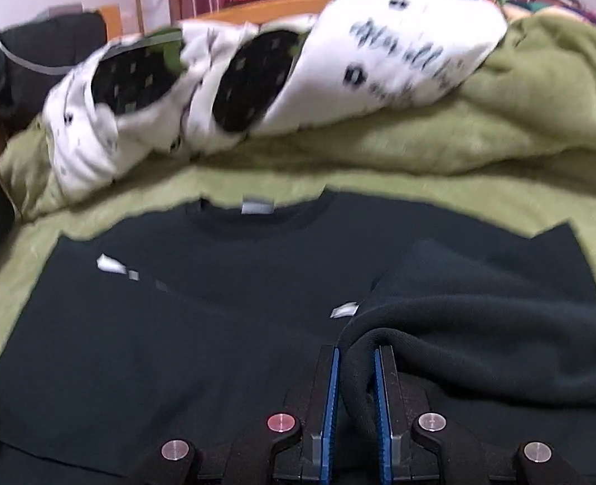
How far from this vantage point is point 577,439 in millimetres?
120

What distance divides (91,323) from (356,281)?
233 mm

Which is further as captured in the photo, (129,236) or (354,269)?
(129,236)

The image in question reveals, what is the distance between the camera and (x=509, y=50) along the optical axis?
341 mm

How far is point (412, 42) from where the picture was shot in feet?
1.083

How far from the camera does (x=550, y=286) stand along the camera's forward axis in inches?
7.81

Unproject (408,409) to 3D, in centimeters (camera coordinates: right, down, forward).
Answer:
(2.9, 4.5, 8.0)

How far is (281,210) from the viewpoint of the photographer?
0.348 m

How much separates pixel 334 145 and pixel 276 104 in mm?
92

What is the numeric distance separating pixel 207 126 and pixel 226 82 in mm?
67

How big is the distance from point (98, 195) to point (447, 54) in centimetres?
55.8

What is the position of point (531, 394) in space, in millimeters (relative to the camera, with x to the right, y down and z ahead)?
(119, 78, 135)

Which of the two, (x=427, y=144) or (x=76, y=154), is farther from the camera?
(x=76, y=154)

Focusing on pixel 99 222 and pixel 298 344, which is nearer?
pixel 298 344

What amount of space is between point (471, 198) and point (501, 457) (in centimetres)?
33.5

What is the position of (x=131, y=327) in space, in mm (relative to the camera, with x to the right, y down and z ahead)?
(-138, 65, 250)

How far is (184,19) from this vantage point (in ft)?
6.053

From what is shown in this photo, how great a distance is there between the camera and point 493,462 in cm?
5.6

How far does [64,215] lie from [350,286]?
50.6 centimetres

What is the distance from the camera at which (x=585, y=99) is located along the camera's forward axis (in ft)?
0.890

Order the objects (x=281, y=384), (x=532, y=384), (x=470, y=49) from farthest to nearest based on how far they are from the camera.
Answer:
(x=470, y=49) > (x=281, y=384) > (x=532, y=384)

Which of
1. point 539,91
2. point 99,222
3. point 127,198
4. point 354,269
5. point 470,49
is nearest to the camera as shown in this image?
point 354,269

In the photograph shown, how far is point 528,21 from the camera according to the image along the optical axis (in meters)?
0.379
